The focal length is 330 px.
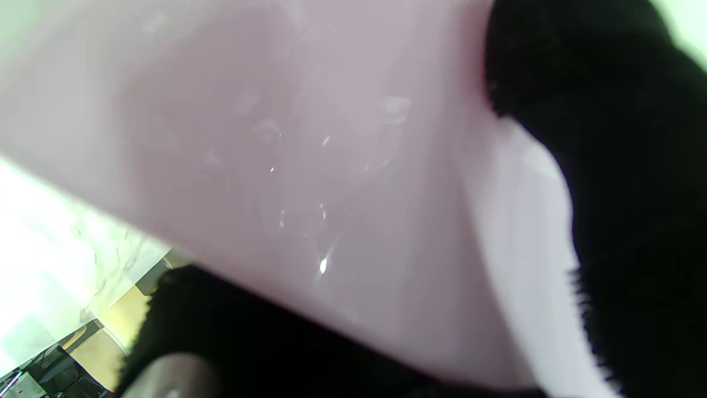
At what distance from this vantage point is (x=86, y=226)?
0.898 ft

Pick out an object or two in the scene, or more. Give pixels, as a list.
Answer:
- pink wall (299,162)

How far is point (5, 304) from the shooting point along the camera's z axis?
0.29 m

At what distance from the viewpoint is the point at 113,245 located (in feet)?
1.19

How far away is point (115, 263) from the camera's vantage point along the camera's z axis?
0.42 meters

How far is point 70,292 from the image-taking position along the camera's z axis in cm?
39.6

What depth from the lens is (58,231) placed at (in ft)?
0.82

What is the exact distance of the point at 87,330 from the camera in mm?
679
